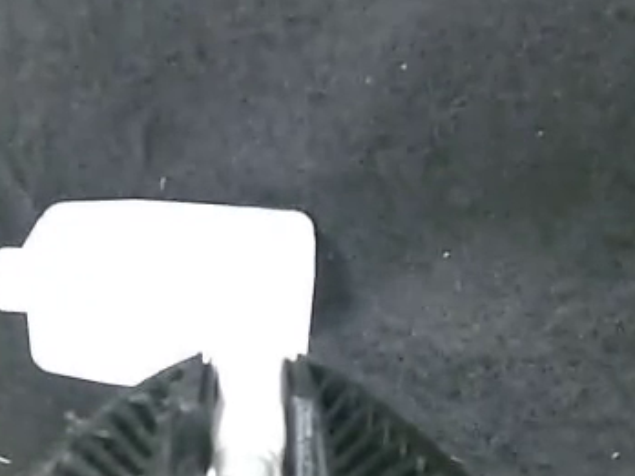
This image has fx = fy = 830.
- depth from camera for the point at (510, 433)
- Estimated at 17.5 centimetres.
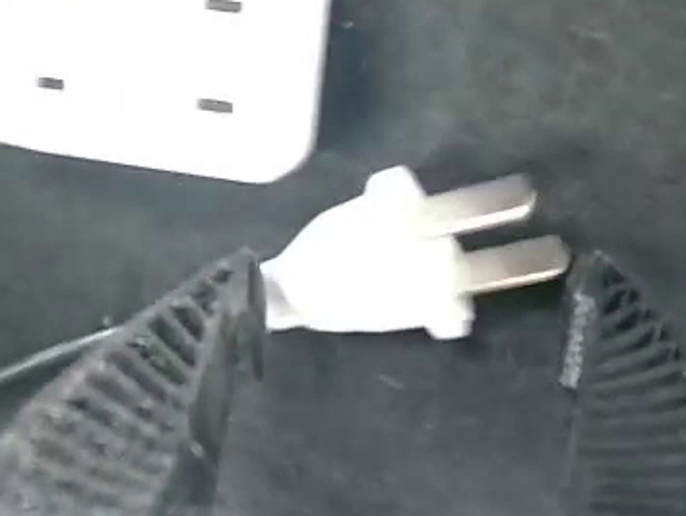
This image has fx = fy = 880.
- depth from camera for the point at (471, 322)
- Estimated at 12.7 centimetres.
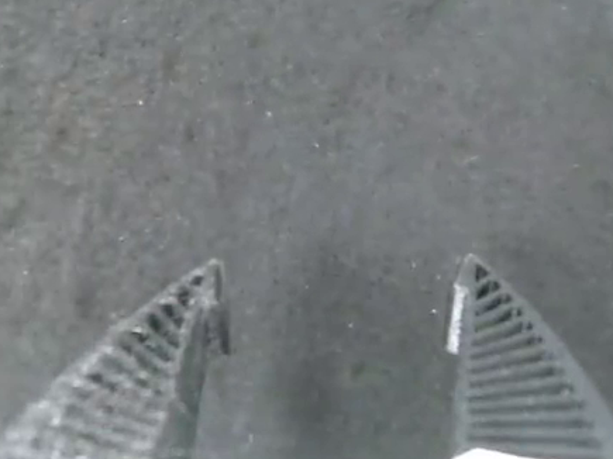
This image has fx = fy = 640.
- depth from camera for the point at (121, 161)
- Estimated at 15.8 centimetres.
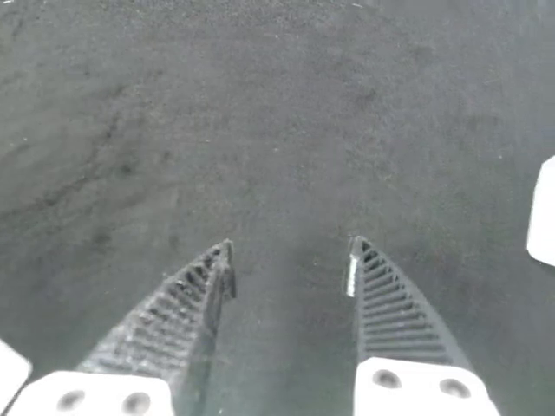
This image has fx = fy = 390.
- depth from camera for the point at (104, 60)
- Estimated at 19.7 centimetres.
